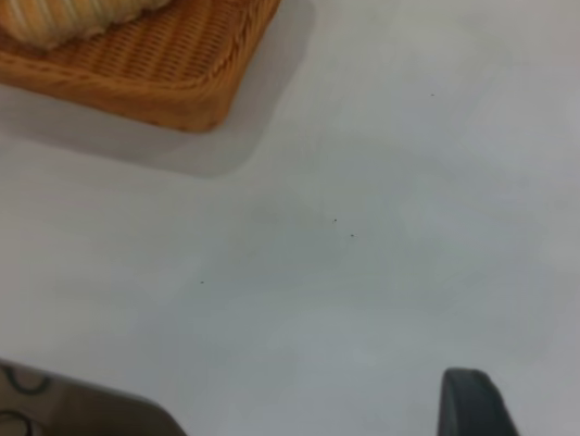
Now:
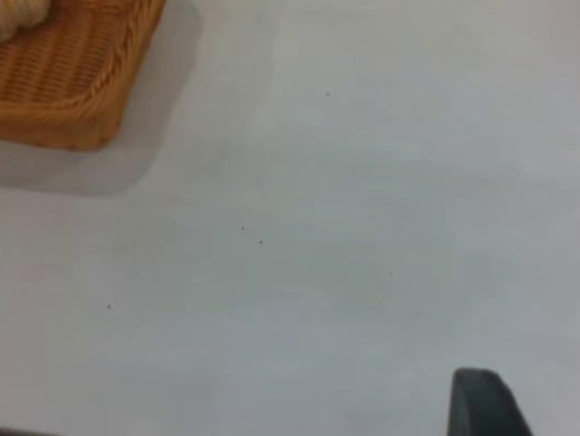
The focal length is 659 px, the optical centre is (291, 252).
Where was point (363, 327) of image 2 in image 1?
[448, 331]
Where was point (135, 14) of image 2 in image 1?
[256, 4]
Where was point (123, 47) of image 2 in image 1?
[242, 35]
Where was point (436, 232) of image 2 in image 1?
[533, 244]
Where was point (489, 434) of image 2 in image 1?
on the gripper
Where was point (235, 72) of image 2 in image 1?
[343, 67]
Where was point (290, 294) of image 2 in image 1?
[377, 290]
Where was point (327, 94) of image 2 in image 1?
[433, 95]
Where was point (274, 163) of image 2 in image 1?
[373, 160]
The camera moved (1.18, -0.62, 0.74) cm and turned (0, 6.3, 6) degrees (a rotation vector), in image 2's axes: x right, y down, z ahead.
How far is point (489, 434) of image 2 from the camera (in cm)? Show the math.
Same point in image 1: it moves with the camera, so can't triangulate
Depth ≈ 9.9 cm
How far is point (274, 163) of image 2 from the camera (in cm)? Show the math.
Same point in image 1: (373, 160)
Lens distortion: small
Corrected for the turn = (373, 160) rotated by (0, -6.3, -6) degrees = (290, 156)
Shift in x = 290 - 274 = 16 px
Pixels from centre = 290 - 291 = -1 px
Depth = (focal length · move right - pixels from centre · move ahead) / shift = (659 · 1.18 - (-1) · 0.74) / 16 = (777.62 - (-0.74)) / 16 = 778.36 / 16 = 48.6 cm
